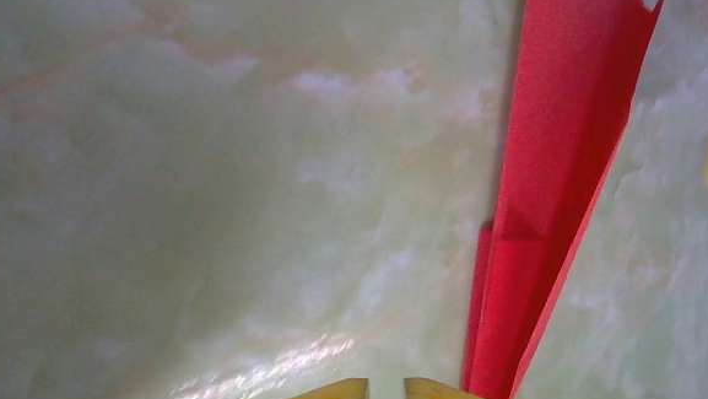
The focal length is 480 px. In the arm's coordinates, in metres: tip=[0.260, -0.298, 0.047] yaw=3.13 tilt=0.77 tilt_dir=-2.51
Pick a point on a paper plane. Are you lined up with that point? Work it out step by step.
Paper plane: at (565, 172)
Spot straight below the gripper: (303, 328)
Offset right in the image ≈ 0.107 m
Offset up in the image ≈ 0.041 m
Image right, in the arm's axes = (cos(yaw), sin(yaw)) = (cos(3.13), sin(3.13)) = (-1.000, 0.012)
Image up, in the arm's axes = (-sin(yaw), cos(yaw)) = (-0.012, -1.000)
Move = offset right × image right + offset up × image up = 0.107 × (-1.000, 0.012) + 0.041 × (-0.012, -1.000) = (-0.107, -0.040) m
Goal = tip + move = (0.260, -0.298) + (-0.107, -0.040) = (0.153, -0.338) m
Length of the move = √((-0.107)² + (-0.040)²) = 0.114 m
Lined up (within 0.02 m)? 0.114 ≥ 0.02, so no
